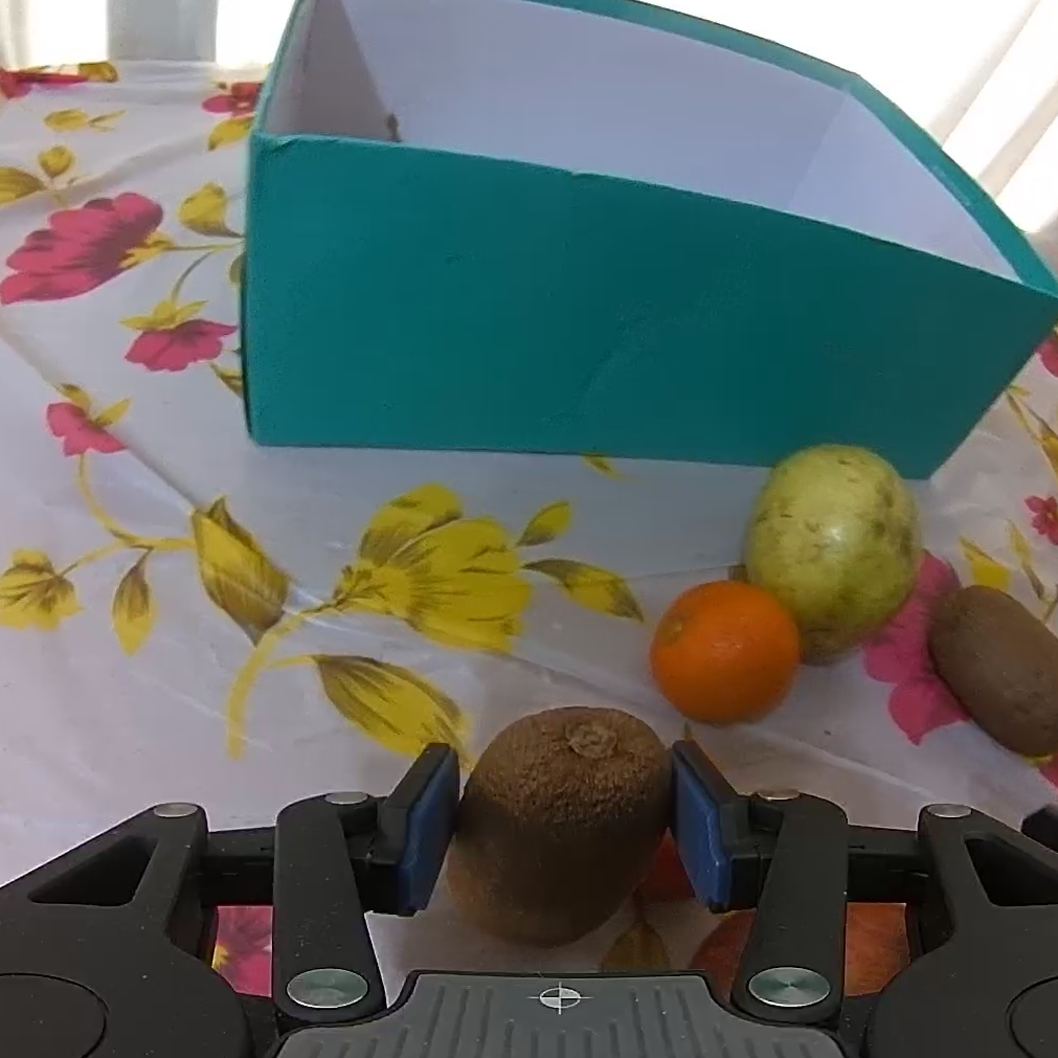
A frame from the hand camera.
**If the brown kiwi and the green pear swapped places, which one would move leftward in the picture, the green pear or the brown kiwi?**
the green pear

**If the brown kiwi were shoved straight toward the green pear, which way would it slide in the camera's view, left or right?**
right

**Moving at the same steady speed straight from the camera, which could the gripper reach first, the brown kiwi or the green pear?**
the brown kiwi

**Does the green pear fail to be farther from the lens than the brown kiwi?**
no

